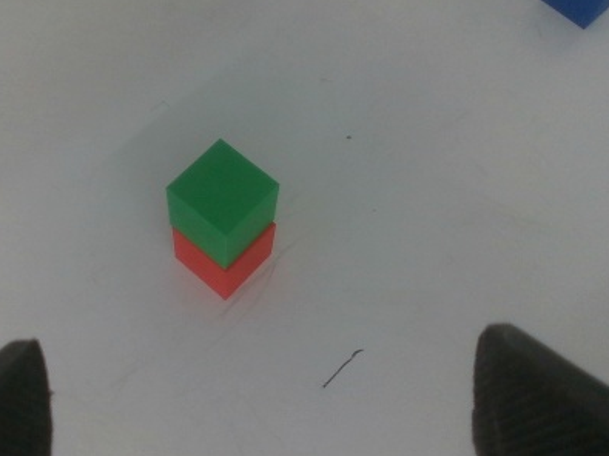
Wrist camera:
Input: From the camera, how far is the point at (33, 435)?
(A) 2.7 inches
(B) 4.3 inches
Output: B
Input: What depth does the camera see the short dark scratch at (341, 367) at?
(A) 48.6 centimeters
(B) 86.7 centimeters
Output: A
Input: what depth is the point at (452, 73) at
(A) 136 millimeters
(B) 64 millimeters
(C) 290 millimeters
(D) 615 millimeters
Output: D
